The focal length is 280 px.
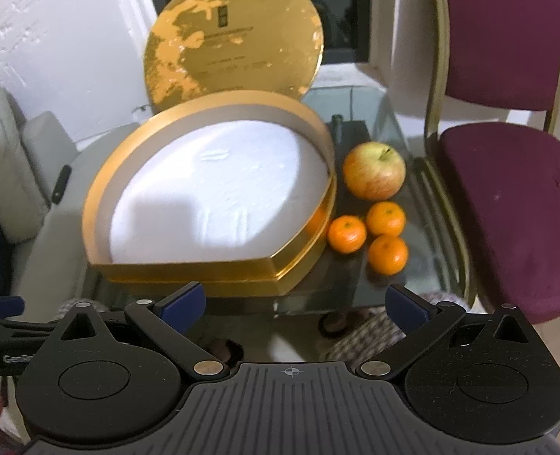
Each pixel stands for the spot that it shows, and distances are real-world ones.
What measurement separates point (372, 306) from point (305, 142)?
0.855 feet

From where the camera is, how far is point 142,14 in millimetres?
427

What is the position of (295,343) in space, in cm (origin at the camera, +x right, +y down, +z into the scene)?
(3.8, 29.6, 68.5)

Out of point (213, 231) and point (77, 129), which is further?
point (77, 129)

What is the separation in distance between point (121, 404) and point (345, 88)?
25.25 inches

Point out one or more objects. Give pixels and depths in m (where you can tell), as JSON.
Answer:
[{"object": "gold box", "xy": [221, 272], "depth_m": 0.276}, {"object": "glass table", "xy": [359, 287]}, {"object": "apple", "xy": [375, 171], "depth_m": 0.318}, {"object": "maroon chair", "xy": [517, 194], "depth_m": 0.332}]

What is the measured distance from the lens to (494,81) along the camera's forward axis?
1.228ft

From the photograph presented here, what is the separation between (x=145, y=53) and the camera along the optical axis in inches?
18.11

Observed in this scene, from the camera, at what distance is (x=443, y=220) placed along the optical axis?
15.12 inches

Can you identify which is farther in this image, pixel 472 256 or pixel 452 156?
pixel 452 156

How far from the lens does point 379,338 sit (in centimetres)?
25.8

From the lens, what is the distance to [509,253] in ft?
0.953

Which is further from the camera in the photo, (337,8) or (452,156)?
(337,8)

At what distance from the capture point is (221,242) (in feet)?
1.157

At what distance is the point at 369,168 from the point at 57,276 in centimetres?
51.8

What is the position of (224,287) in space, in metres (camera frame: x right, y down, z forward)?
(-0.061, 0.065, 0.302)

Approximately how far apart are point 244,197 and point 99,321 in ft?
1.058

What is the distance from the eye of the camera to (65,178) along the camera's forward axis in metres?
0.482
